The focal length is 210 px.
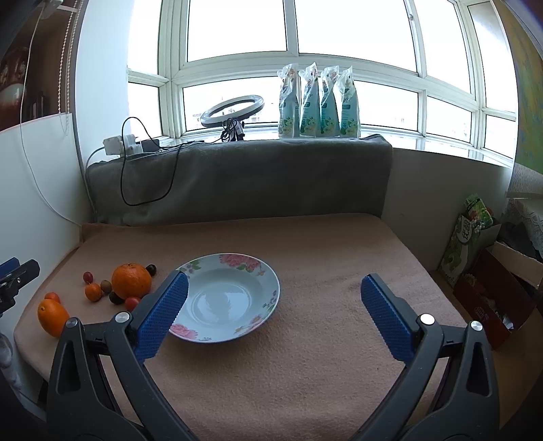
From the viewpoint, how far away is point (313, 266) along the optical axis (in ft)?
1.171

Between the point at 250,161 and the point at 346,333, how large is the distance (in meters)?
0.357

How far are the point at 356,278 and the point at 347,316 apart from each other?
0.082 m

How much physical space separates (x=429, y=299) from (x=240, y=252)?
35.8cm

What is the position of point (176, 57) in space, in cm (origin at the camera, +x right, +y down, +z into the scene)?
(-55.2, -90.5, 85.1)

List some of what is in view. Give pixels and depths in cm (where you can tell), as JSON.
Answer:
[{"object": "grey blanket-covered ledge", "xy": [237, 176], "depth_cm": 43.2}, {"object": "ring light", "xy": [232, 107]}]

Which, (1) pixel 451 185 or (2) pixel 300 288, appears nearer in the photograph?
(2) pixel 300 288

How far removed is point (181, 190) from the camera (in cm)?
43.6

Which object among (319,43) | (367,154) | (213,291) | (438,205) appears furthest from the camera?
(319,43)

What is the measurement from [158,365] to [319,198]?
0.444 m

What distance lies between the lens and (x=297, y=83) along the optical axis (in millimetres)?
495

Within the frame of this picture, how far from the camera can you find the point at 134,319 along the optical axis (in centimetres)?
6.4

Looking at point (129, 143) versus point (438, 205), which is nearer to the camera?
point (129, 143)

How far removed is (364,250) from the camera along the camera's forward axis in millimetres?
382

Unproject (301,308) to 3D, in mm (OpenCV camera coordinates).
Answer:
(41, 134, 278)

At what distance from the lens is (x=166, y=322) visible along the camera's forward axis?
80mm

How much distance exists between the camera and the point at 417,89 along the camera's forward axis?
2.886 feet

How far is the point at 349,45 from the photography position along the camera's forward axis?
0.850 metres
